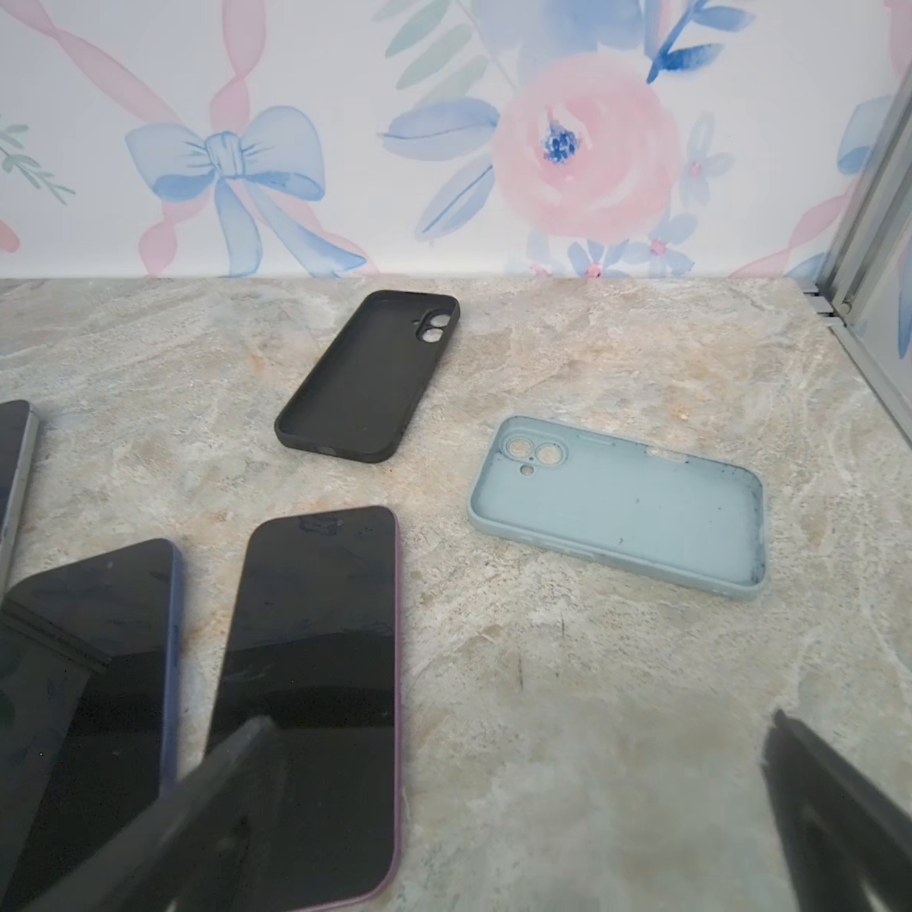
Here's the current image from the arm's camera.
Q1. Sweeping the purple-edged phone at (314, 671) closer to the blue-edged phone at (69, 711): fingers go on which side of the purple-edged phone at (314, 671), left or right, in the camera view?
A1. right

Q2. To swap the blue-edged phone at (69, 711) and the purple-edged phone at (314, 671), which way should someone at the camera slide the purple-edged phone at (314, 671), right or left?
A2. left

